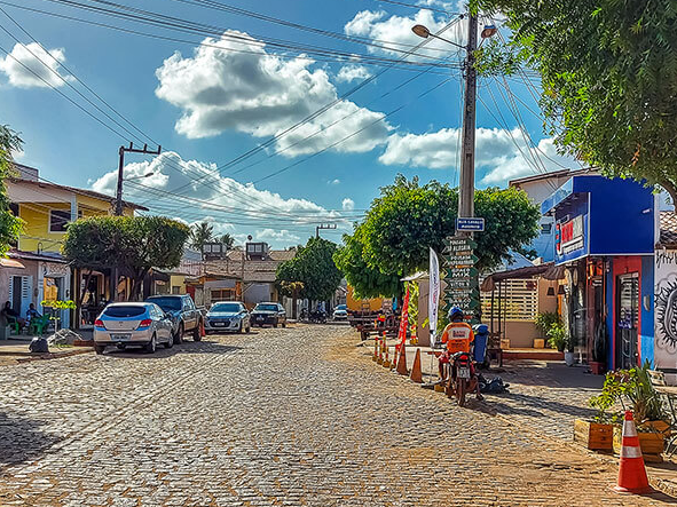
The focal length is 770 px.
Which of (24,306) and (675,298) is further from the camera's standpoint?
(24,306)

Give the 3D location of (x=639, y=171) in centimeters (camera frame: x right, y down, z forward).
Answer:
(310, -85, 788)

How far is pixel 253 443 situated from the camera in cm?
935

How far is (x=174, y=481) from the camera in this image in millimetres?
7400

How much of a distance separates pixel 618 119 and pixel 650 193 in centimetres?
1080

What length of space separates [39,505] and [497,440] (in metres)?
5.83

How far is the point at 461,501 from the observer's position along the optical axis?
682 centimetres

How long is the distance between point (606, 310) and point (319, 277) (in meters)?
53.7

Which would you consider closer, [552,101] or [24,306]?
[552,101]

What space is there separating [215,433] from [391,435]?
228 centimetres

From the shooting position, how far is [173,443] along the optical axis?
9.33m

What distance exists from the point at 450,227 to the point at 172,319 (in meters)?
10.4

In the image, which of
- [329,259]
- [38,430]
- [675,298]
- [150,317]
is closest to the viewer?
[38,430]

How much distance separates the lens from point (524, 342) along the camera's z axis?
2762 centimetres

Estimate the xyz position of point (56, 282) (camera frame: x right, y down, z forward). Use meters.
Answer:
(-13.39, 1.36, 37.22)

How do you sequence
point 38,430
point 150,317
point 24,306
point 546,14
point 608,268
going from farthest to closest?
point 24,306
point 150,317
point 608,268
point 38,430
point 546,14

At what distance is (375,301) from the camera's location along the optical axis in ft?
228

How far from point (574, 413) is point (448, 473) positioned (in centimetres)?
537

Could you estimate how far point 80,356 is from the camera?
22.8 m

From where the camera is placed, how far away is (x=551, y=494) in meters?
7.18

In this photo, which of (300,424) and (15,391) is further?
(15,391)

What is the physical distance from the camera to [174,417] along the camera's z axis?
11.4m

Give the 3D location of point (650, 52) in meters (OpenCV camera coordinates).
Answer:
(2.42, -1.56, 5.93)
